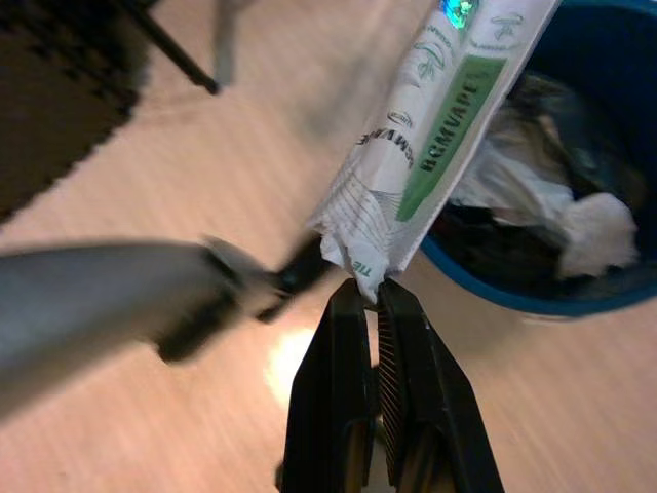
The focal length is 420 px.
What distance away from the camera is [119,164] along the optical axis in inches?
31.64

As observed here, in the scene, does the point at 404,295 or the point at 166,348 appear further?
the point at 166,348

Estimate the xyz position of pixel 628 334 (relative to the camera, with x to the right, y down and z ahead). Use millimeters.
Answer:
(412, 127, 563)

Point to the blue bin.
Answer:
[606, 303]

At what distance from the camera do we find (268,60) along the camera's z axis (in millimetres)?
756

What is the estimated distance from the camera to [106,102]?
2.630 ft

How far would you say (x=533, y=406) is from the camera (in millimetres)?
573

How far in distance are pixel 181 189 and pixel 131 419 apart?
402mm

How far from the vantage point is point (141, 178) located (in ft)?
2.570

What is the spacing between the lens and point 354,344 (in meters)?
0.077

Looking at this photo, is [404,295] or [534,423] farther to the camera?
[534,423]

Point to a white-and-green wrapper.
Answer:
(435, 134)

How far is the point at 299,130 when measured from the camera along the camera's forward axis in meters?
0.714

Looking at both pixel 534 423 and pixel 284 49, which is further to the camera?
pixel 284 49

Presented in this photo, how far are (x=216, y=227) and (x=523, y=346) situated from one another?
51.9cm

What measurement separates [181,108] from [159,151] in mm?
92

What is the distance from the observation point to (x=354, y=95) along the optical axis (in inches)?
27.71

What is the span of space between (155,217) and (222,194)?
0.456ft

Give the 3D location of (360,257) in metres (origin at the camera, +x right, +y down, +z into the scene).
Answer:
(0.008, 0.004, 0.099)
